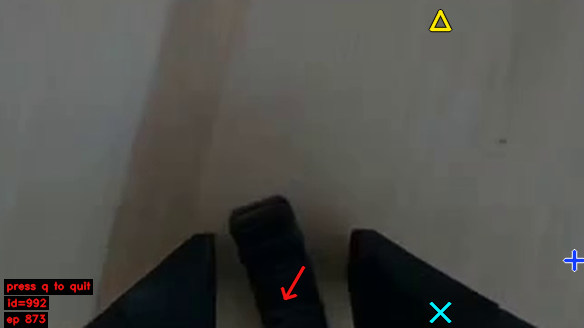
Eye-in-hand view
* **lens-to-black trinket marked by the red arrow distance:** 0.10 metres
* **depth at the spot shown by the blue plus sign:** 0.11 metres
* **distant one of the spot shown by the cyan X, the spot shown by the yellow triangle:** The spot shown by the yellow triangle
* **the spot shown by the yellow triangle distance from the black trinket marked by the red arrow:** 0.06 metres
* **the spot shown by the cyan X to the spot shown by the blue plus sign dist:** 0.05 metres
